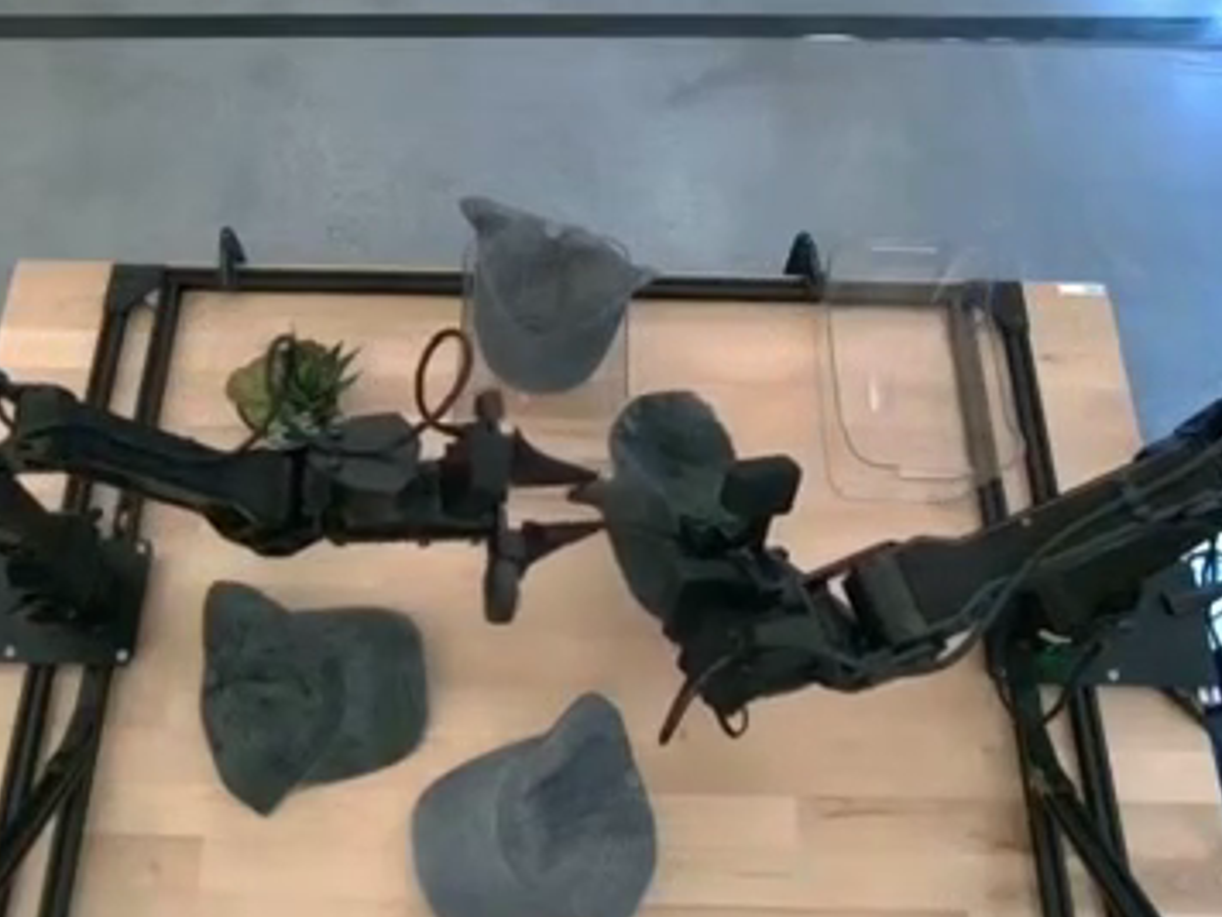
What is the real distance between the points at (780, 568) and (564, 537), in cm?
16.5
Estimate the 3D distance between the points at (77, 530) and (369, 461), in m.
0.321
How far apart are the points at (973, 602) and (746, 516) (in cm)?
17.5
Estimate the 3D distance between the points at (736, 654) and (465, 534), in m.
0.237
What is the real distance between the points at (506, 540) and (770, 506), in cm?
19.9
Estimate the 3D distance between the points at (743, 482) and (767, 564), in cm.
6.7
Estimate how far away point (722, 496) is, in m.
0.813
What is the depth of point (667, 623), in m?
0.798
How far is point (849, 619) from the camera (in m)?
0.758
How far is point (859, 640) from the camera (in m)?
0.750
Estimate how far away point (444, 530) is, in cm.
83.7
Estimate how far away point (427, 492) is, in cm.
82.9
